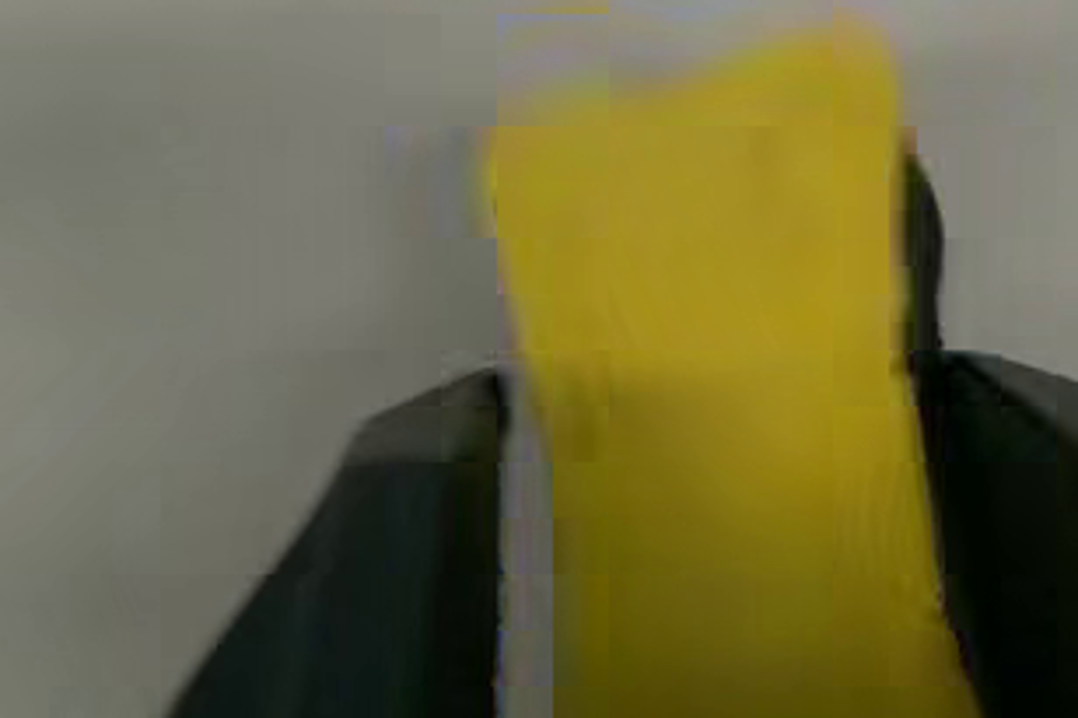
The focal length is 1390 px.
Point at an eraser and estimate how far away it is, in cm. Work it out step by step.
Position in the image: (736, 471)
Edge pixels: (553, 541), (934, 483)
Apparent span = √((934 − 553)² + (541 − 483)²) = 385 px
Physical span ≈ 2.5 cm
Distance from the camera = focal length × physical span ÷ apparent span = 1390 × 2.5 ÷ 385 = 9.0 cm
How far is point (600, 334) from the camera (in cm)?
9.4
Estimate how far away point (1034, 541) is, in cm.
8.1
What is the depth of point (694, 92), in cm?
9.9
